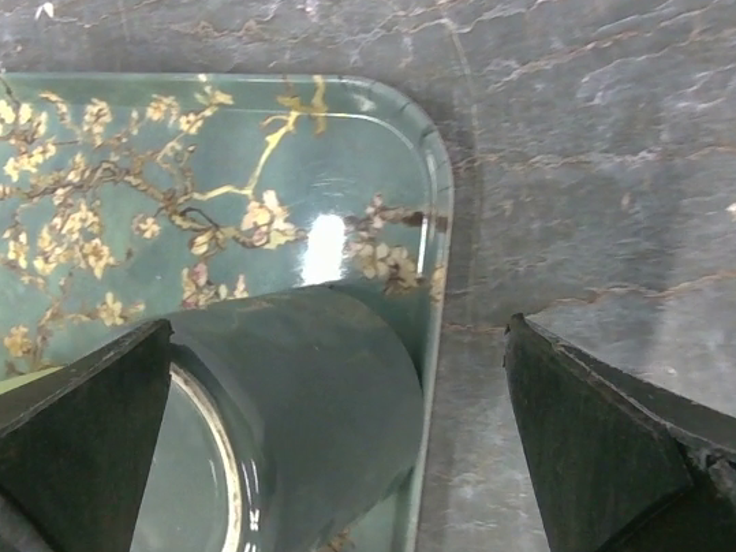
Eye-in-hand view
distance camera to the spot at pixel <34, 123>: 28.3 centimetres
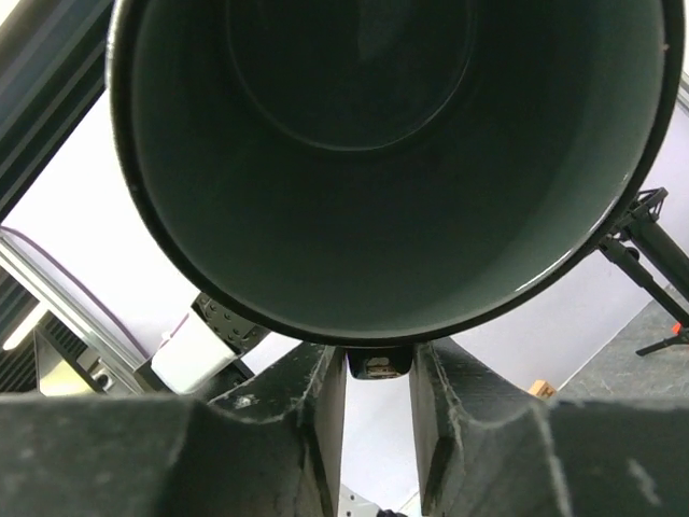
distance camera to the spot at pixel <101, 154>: 87.1 centimetres
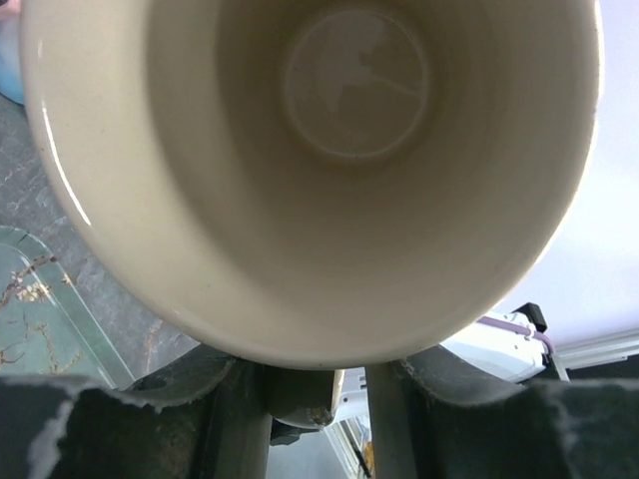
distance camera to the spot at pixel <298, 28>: 14.0 centimetres
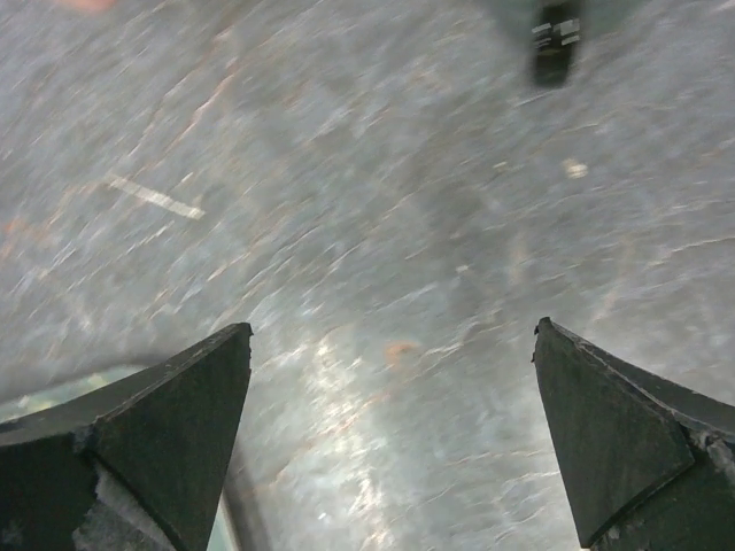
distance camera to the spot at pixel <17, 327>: 32.5 centimetres
